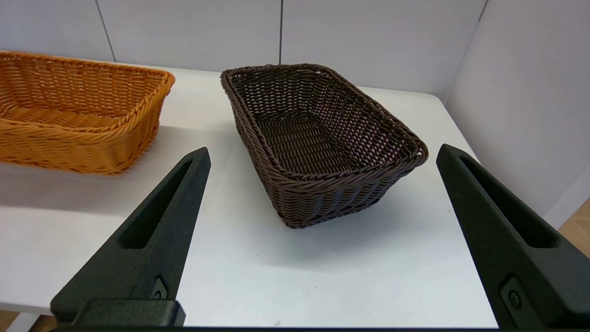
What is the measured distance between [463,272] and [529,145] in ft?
0.76

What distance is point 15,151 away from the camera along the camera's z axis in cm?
34.2

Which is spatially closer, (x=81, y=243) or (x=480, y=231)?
(x=480, y=231)

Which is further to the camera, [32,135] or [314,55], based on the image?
[314,55]

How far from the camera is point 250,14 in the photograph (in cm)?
58.5

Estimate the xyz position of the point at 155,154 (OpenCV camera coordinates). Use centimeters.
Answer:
(-20.5, -2.0, 43.4)

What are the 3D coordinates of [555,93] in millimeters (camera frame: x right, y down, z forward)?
(334, -96, 380)

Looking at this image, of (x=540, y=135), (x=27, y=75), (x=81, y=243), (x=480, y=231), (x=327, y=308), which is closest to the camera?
(x=480, y=231)

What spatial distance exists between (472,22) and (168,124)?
590mm

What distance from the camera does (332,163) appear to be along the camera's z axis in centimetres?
42.5

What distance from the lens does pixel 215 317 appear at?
0.848 feet

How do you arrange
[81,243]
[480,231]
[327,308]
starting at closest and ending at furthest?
[480,231] < [327,308] < [81,243]

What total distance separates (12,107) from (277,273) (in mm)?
518

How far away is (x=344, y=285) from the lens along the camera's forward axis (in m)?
0.29

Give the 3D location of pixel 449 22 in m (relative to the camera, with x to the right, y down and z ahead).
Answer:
(0.294, -0.278, 0.567)

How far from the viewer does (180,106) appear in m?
0.55

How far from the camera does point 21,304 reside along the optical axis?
0.840ft

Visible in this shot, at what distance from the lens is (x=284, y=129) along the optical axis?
0.49m

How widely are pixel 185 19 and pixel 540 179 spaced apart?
0.67m

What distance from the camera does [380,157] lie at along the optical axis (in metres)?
0.38

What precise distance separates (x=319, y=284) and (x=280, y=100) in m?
0.32

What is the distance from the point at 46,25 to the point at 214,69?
36.1 cm
